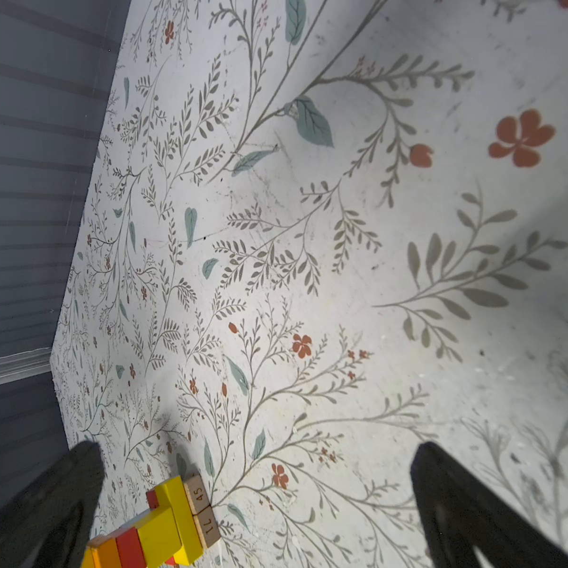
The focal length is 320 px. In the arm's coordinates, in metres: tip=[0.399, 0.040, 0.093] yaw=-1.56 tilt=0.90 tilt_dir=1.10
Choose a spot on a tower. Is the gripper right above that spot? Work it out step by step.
Tower: at (158, 526)
Where the gripper would land: (384, 379)
Gap right in the picture ≈ -0.165 m
Gap up in the picture ≈ -0.154 m
Picture right, in the arm's axes = (cos(yaw), sin(yaw)) = (cos(-1.56), sin(-1.56)) = (0.011, -1.000)
Picture up, in the arm's axes = (-sin(yaw), cos(yaw)) = (1.000, 0.011)
Move = gap right · picture right + gap up · picture up = -0.165 · (0.011, -1.000) + (-0.154) · (1.000, 0.011) = (-0.156, 0.163) m
New position = tip + move = (0.399, 0.040) + (-0.156, 0.163) = (0.243, 0.203) m
Distance to move = √((-0.156)² + 0.163²) = 0.226 m
Lined up (within 0.02 m)? 0.226 ≥ 0.02, so no
